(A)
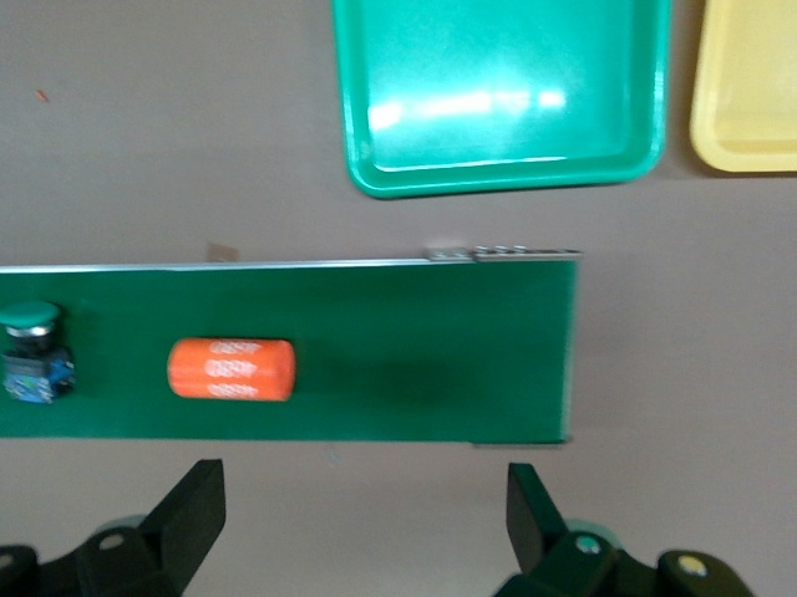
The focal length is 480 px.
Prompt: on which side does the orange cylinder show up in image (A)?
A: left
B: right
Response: A: left

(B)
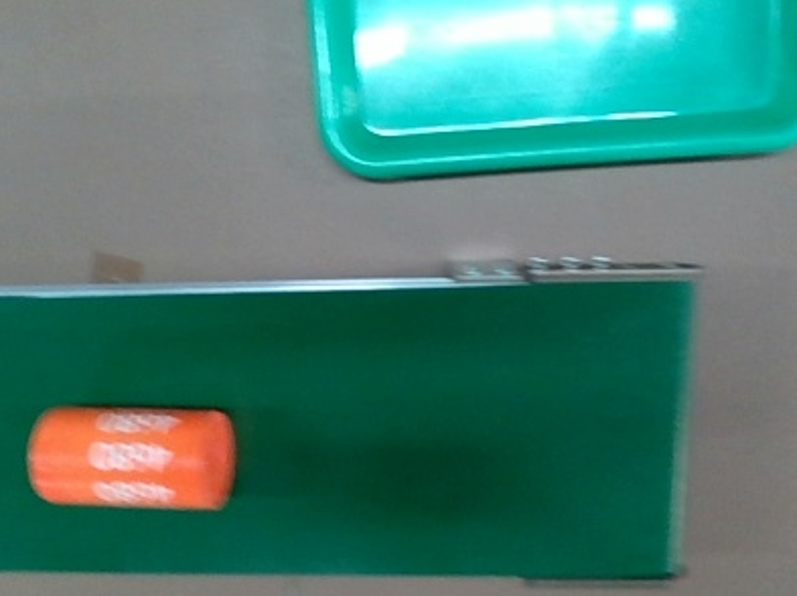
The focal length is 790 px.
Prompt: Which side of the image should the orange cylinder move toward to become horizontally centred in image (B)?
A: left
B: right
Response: B: right

